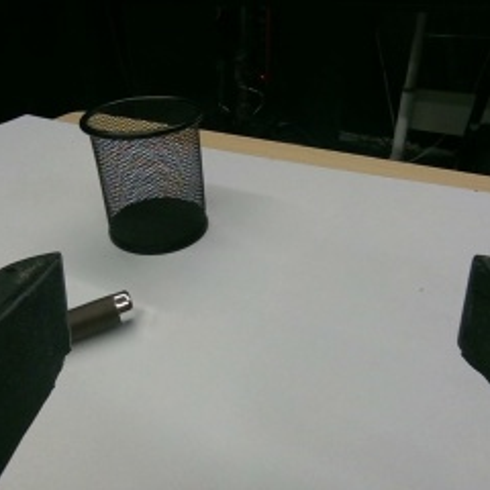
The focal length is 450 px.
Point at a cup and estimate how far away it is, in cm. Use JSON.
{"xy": [143, 203], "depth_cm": 32.0}
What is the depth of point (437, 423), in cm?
21.5
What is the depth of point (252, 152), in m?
0.546
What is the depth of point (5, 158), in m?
0.518
